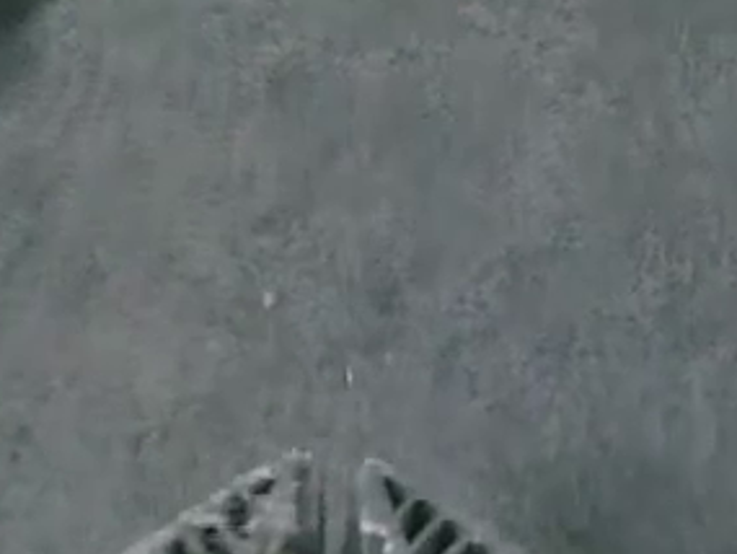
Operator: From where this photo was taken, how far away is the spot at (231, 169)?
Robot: Its depth is about 18.5 centimeters.
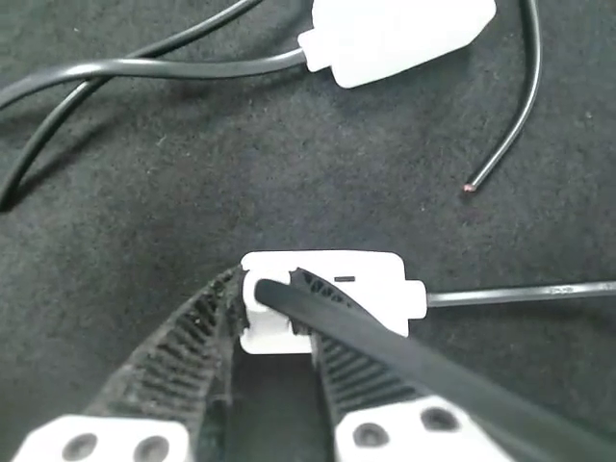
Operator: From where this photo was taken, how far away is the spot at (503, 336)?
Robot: Its depth is about 14.7 centimeters.
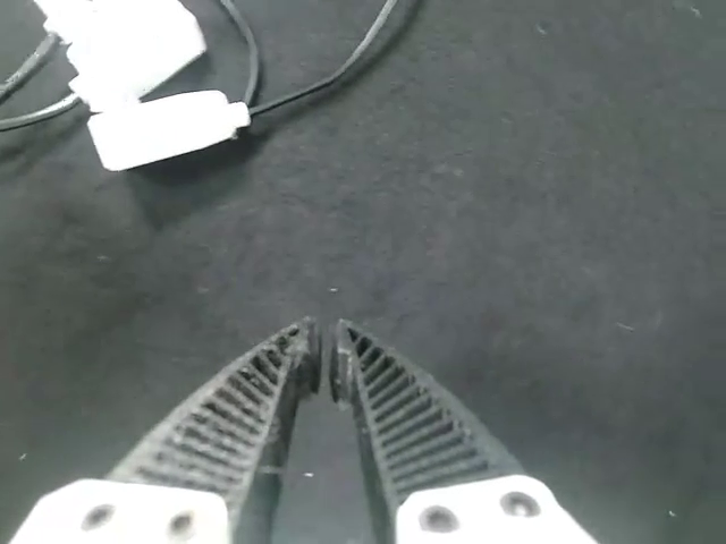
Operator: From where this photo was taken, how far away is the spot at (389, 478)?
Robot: Its depth is about 8.2 centimeters.
